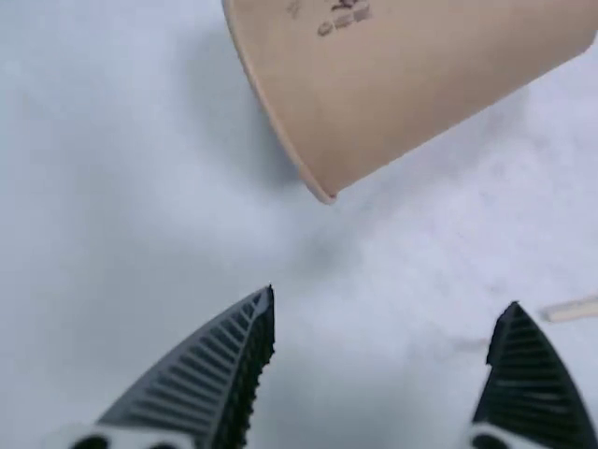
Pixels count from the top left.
For this image, is the camera closer to the cup at (411, 84) or not, when compared with the spot at pixel (130, 254)? Answer yes or no.
yes
Can you tell me whether the spot at pixel (561, 122) or the spot at pixel (481, 286) is closer to the camera?
the spot at pixel (561, 122)
whats closer to the camera the spot at pixel (297, 383) or the spot at pixel (177, 79)
the spot at pixel (177, 79)
